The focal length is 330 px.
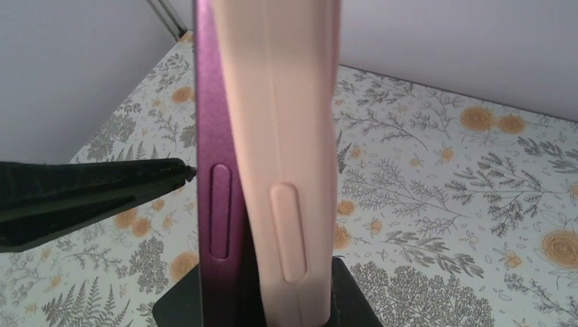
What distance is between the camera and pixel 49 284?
1.635 feet

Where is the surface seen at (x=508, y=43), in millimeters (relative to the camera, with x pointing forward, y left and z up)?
(357, -245, 134)

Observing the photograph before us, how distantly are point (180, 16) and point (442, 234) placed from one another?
0.678m

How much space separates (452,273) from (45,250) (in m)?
0.588

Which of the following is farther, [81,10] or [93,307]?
[81,10]

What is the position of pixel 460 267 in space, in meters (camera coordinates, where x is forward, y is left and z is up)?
(0.347, -0.185, -0.111)

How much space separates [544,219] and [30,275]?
699 millimetres

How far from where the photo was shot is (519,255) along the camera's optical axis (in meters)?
0.335

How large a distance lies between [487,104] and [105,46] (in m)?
0.683

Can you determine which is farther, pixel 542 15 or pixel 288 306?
pixel 542 15

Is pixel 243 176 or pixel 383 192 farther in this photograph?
pixel 383 192

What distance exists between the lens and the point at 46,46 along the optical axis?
585mm

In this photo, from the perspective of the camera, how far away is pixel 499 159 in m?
0.390

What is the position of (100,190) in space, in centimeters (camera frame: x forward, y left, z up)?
(9.4, 5.2, -0.7)

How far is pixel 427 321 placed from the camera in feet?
1.089

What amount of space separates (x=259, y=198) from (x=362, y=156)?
418 millimetres

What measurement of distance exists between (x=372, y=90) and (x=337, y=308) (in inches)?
18.57

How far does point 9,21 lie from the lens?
0.535 m

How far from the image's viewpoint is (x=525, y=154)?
384 mm

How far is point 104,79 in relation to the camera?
0.683 metres

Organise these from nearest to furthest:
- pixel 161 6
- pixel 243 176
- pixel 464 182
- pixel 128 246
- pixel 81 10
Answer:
pixel 243 176 → pixel 464 182 → pixel 128 246 → pixel 81 10 → pixel 161 6

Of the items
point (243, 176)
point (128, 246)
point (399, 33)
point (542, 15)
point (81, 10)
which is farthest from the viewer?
point (81, 10)

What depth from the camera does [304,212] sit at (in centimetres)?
4.6
